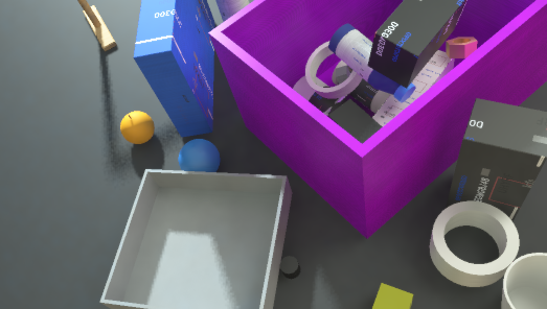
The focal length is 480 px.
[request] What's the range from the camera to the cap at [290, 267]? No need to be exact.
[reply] 0.67 m or so.
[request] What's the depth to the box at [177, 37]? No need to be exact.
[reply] The depth is 0.74 m.
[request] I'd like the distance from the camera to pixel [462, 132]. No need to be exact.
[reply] Its depth is about 0.68 m.
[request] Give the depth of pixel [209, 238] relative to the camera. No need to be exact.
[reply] I'd say 0.74 m.
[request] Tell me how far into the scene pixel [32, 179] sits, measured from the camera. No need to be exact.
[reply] Estimated at 0.88 m.
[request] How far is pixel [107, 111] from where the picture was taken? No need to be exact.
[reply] Pixel [107, 111] sits about 0.94 m away.
